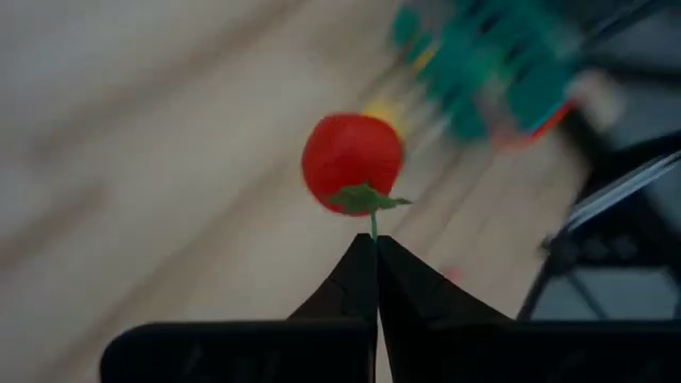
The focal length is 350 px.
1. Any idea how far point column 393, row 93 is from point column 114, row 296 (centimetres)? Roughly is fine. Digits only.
35
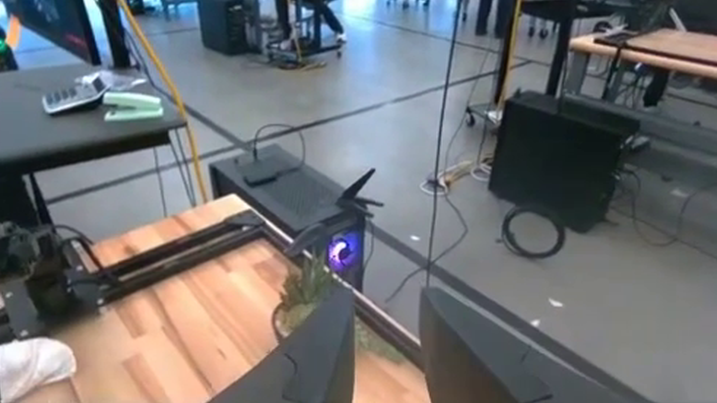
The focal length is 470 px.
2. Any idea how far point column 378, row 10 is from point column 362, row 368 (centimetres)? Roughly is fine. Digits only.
651
